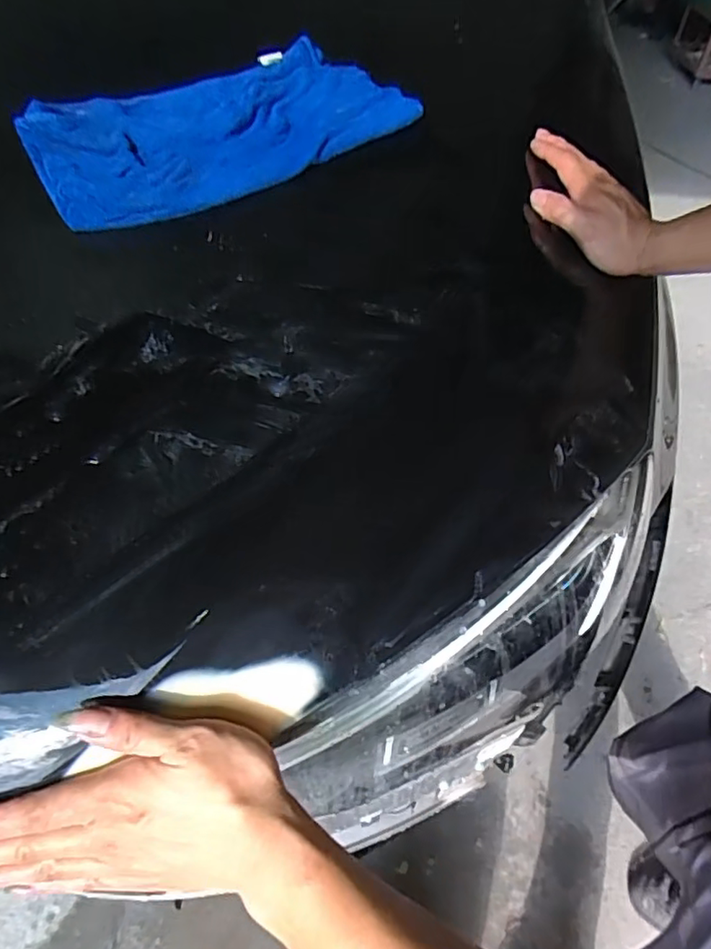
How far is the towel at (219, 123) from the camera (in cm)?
54.1
